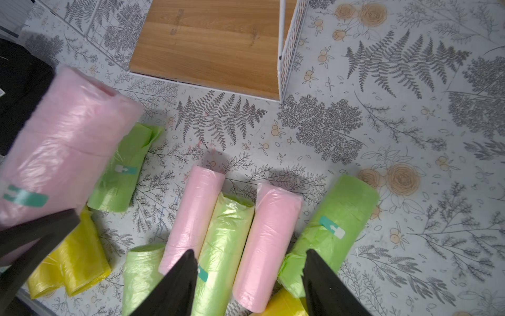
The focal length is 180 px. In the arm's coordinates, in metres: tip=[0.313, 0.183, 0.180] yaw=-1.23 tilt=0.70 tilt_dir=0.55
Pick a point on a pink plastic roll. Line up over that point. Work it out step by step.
Pink plastic roll: pixel (277, 203)
Where the gripper would land: (268, 226)
Gap right in the image ≈ 0.012 m
Gap up in the image ≈ 0.025 m
Image right, in the arm's axes = (cos(yaw), sin(yaw)) = (cos(-1.23), sin(-1.23)) = (0.334, -0.942)
Image up, in the arm's axes = (-sin(yaw), cos(yaw)) = (0.942, 0.334)
Move = gap right × image right + gap up × image up = 0.012 × (0.334, -0.942) + 0.025 × (0.942, 0.334) = (0.028, -0.003) m
Target = tip + move = (0.313, 0.183) + (0.028, -0.003) = (0.341, 0.180) m
Distance to move = √(0.028² + (-0.003)²) = 0.028 m
Lined up to begin with (within 0.02 m)? 0.028 ≥ 0.02, so no
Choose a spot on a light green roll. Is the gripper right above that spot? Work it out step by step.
Light green roll: pixel (142, 277)
Where the gripper would land: (268, 226)
Gap right in the image ≈ -0.166 m
Gap up in the image ≈ -0.064 m
Image right, in the arm's axes = (cos(yaw), sin(yaw)) = (cos(-1.23), sin(-1.23)) = (0.334, -0.942)
Image up, in the arm's axes = (-sin(yaw), cos(yaw)) = (0.942, 0.334)
Move = gap right × image right + gap up × image up = -0.166 × (0.334, -0.942) + (-0.064) × (0.942, 0.334) = (-0.116, 0.135) m
Target = tip + move = (0.313, 0.183) + (-0.116, 0.135) = (0.197, 0.318) m
Distance to move = √((-0.116)² + 0.135²) = 0.178 m
Lined up (within 0.02 m)? 0.178 ≥ 0.02, so no
